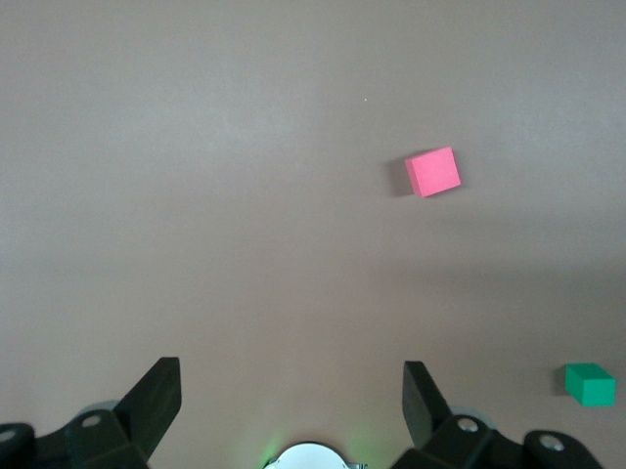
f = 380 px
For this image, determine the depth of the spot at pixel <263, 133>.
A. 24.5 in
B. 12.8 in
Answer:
A. 24.5 in
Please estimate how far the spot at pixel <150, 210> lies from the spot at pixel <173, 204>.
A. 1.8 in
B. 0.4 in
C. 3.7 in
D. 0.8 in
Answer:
A. 1.8 in
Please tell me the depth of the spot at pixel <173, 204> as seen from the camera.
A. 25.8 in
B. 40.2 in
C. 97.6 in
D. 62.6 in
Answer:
A. 25.8 in
